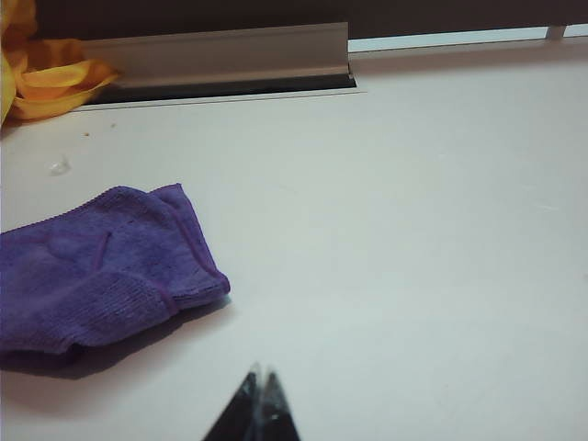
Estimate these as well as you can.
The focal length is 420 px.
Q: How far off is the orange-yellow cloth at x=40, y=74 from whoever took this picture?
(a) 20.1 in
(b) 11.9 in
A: (a)
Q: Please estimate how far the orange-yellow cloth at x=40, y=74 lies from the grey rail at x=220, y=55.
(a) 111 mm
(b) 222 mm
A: (b)
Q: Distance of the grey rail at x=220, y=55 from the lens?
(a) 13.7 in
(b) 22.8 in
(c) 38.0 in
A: (b)
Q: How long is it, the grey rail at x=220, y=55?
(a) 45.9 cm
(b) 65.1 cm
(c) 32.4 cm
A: (c)
